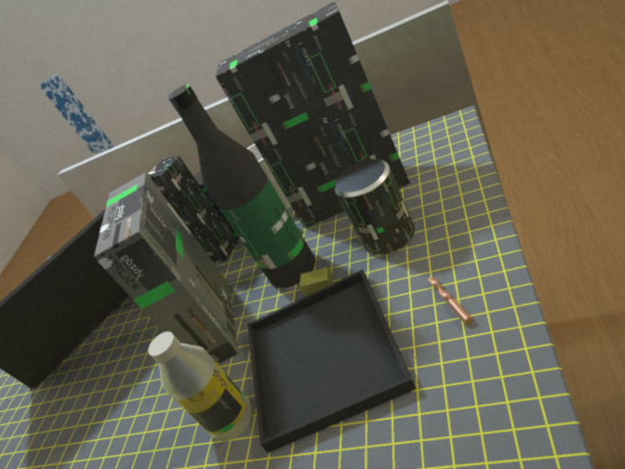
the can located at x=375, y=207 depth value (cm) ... 64.2
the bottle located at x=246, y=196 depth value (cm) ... 64.1
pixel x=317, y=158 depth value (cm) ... 75.4
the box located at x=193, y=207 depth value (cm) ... 79.9
